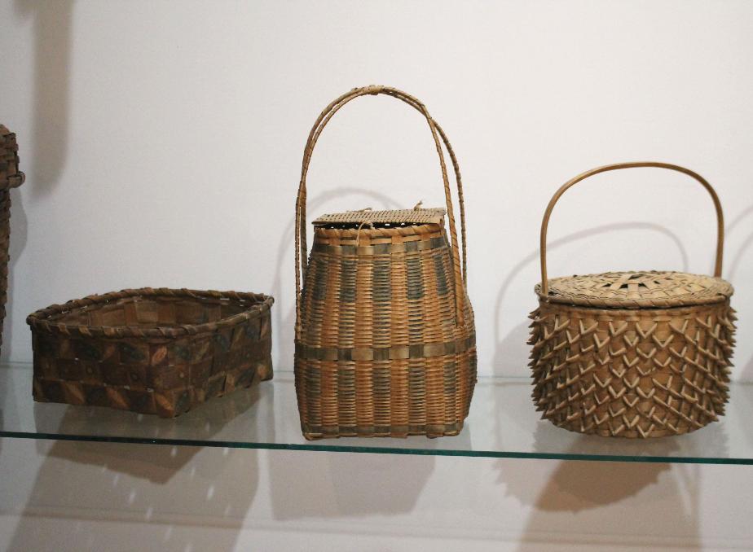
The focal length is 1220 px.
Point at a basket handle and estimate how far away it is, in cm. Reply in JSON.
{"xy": [451, 225], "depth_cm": 117.2}
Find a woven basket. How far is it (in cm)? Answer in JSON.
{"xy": [383, 313], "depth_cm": 115.9}
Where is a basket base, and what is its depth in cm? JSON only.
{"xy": [145, 395], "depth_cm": 121.6}
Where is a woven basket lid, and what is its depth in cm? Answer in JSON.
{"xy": [638, 290], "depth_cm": 115.5}
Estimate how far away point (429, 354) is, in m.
1.164
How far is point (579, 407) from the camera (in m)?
1.170
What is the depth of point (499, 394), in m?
1.339
